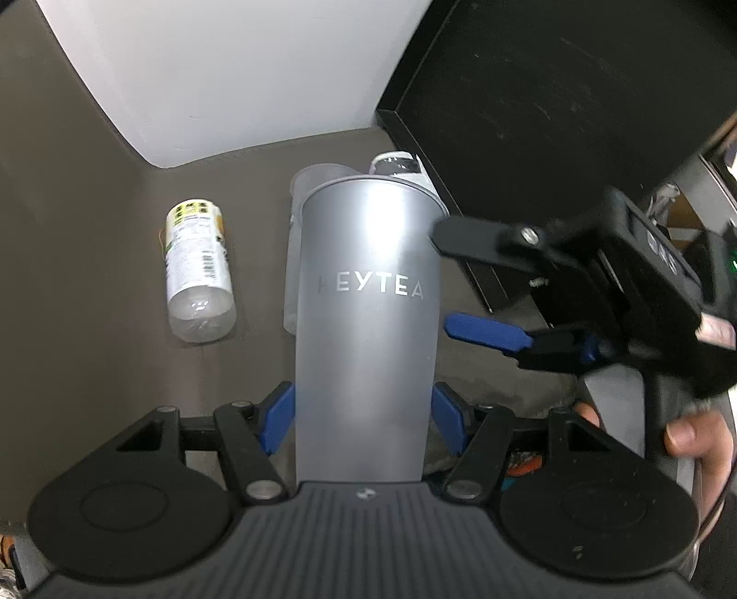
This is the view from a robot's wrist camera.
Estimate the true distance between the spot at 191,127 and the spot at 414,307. 0.431 meters
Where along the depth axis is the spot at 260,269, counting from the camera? 0.335 meters
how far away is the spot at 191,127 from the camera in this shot 0.374 meters
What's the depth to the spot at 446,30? 0.326 meters
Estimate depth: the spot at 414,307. 0.129 meters
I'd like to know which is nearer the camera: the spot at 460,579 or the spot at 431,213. The spot at 460,579
